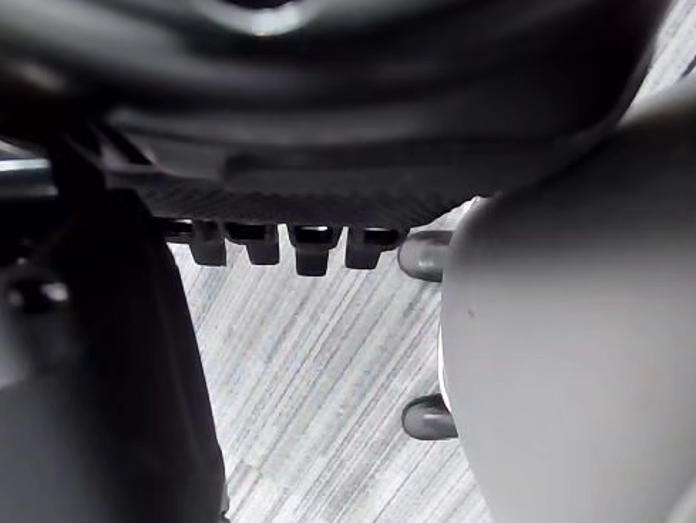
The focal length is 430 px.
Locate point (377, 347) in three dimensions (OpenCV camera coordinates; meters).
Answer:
(0.043, 0.126, 0.630)

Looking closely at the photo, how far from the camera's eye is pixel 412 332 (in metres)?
0.615

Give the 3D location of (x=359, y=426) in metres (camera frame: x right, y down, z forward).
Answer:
(0.017, 0.260, 0.664)

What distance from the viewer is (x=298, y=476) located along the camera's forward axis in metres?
0.711

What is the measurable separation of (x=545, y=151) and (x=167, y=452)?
0.070 meters

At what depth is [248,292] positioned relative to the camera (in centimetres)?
65.6

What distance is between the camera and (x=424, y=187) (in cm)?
7.0

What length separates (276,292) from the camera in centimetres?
64.5

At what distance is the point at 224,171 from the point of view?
0.060 meters

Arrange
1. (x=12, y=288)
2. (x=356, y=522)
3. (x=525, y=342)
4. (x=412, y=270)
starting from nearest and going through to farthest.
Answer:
(x=12, y=288), (x=525, y=342), (x=412, y=270), (x=356, y=522)

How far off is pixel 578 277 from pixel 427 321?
0.557 m

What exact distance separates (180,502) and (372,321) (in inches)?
22.21

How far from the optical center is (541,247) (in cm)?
6.9

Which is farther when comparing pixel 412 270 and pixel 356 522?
pixel 356 522

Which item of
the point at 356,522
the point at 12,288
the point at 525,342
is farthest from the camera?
the point at 356,522

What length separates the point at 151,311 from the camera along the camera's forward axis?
2.35 inches

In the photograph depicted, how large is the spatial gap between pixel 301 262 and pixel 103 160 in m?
0.086

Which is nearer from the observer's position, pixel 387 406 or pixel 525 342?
pixel 525 342

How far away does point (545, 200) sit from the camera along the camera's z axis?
0.071m

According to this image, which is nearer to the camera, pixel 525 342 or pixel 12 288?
pixel 12 288

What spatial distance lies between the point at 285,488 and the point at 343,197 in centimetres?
77.3

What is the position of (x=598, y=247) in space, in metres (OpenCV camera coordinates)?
(0.035, -0.002, 0.062)
